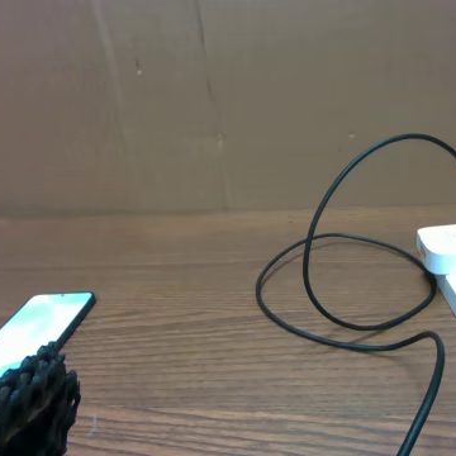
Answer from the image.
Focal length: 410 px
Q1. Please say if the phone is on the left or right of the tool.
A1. left

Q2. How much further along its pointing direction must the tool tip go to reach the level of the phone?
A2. roughly 25.7 cm

